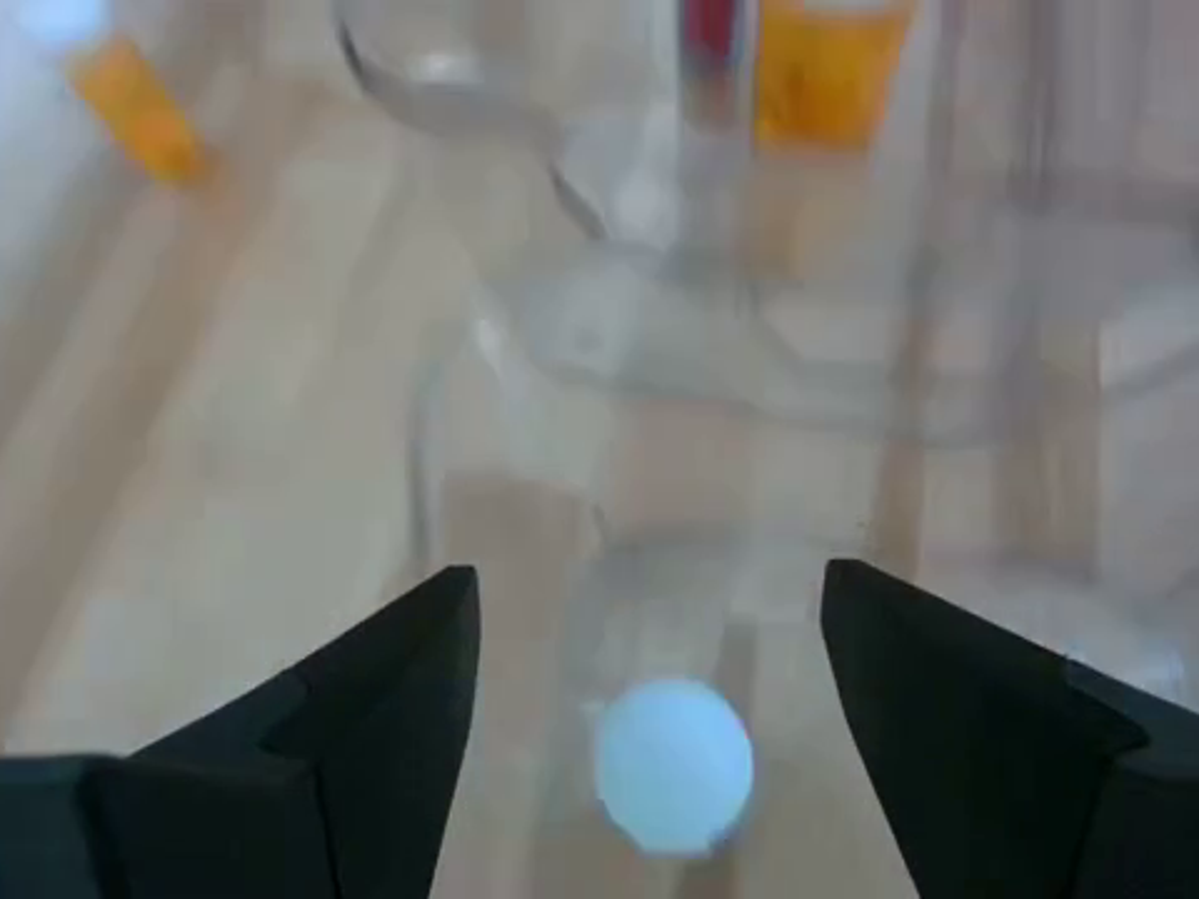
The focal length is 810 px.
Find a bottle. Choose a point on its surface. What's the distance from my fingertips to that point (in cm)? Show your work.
Where the fingertips would meet: pixel (647, 599), depth ≈ 11.0 cm
Bottle: pixel (111, 76), depth ≈ 24.6 cm
Ahead = object depth - fingertip depth = 24.6 - 11.0 = 13.6 cm
Right of the fingertips ≈ -15.2 cm
Down from the fingertips ≈ -13.6 cm
Distance = sqrt(ahead^2 + right^2 + down^2) = sqrt(13.6^2 + (-15.2)^2 + (-13.6)^2) = 24.5 cm
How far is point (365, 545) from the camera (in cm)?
22.5
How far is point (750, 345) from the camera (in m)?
0.24
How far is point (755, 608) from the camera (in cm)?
20.6
